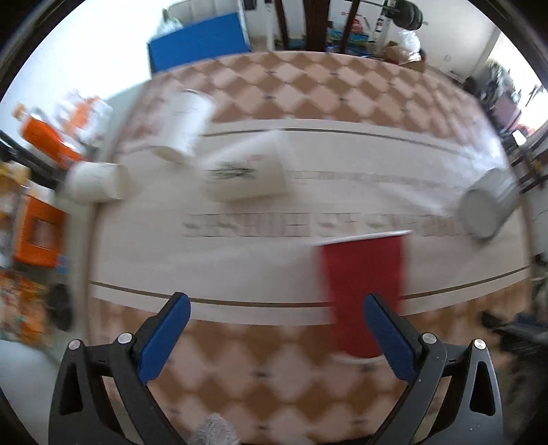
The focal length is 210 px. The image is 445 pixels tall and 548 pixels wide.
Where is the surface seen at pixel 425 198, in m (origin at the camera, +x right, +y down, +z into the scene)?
(0.225, -0.051, 0.254)

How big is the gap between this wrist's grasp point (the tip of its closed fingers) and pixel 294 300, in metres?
0.10

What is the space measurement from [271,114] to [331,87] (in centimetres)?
14.6

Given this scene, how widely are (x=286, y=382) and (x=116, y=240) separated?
0.30m

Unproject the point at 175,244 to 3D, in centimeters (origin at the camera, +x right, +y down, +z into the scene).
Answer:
(-12.6, 1.6, 24.8)

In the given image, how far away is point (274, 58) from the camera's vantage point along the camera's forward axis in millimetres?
360

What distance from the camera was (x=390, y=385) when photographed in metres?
0.18

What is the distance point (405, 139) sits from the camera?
0.941 ft

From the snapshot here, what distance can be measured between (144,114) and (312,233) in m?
0.41

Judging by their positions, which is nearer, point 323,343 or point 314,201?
point 323,343

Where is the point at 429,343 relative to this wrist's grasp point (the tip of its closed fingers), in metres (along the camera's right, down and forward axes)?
(0.065, 0.012, -0.070)

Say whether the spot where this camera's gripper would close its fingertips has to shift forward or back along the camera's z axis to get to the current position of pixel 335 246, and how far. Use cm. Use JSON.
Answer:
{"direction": "forward", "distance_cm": 5.0}

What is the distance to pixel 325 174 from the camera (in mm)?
267

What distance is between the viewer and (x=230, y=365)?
0.671 ft

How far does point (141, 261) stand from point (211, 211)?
12.1cm

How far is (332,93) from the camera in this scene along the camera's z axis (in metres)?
0.32

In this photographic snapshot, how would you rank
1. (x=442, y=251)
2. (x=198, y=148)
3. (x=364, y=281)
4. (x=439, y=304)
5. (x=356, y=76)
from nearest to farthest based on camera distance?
(x=364, y=281), (x=439, y=304), (x=442, y=251), (x=198, y=148), (x=356, y=76)

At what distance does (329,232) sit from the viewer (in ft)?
0.80

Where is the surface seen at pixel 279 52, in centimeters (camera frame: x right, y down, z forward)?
(1.1, -43.2, 37.0)

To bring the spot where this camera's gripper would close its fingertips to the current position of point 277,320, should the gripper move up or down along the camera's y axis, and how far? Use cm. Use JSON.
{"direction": "down", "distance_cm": 6.3}

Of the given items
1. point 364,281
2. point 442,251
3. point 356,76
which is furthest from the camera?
point 356,76

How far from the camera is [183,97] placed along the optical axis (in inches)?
9.26

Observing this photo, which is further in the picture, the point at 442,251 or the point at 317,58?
the point at 317,58

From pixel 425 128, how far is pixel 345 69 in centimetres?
21.7

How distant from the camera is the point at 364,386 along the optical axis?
0.19 metres

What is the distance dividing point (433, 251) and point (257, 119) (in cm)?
32.8

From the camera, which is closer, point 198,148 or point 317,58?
point 198,148
